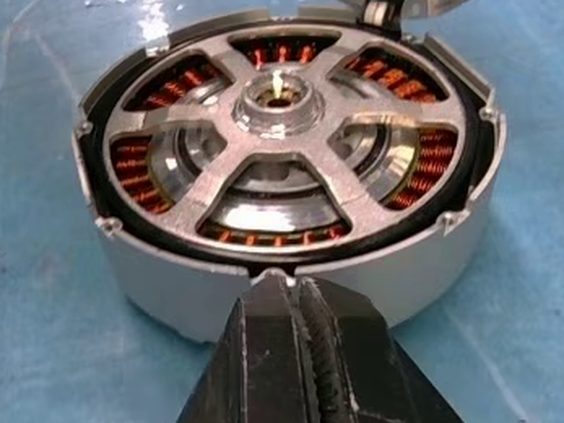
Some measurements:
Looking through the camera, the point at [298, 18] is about 17.2 cm away.
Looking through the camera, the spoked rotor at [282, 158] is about 13.2 cm away.
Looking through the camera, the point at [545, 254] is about 16.3 cm away.
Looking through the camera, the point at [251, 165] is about 13.3 cm away.
